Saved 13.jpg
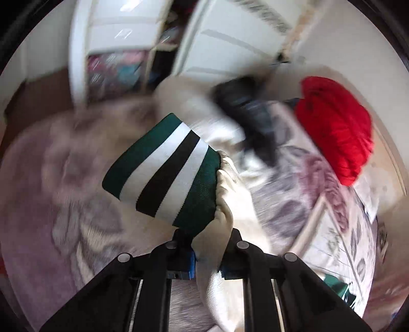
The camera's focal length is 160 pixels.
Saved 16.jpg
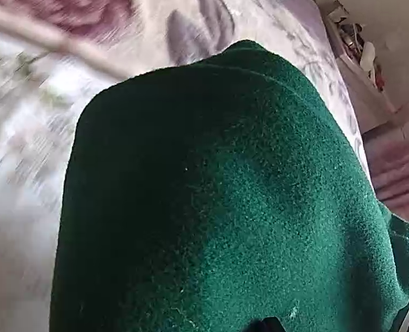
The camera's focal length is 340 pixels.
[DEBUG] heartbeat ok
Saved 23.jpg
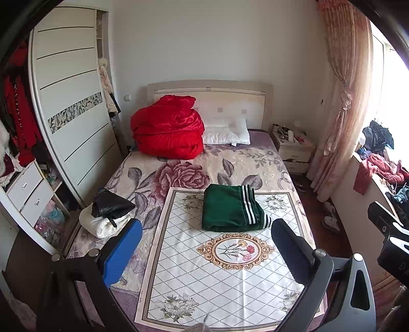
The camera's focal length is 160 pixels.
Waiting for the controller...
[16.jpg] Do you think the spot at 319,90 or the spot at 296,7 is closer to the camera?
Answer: the spot at 319,90
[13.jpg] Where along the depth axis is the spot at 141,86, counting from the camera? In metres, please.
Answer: 0.948m
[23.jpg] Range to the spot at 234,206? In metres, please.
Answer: 0.781m
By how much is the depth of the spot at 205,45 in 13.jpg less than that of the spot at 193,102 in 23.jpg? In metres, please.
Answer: 0.640m
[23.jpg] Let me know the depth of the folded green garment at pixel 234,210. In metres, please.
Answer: 0.757m
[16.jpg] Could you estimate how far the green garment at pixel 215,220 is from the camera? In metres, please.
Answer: 0.092m
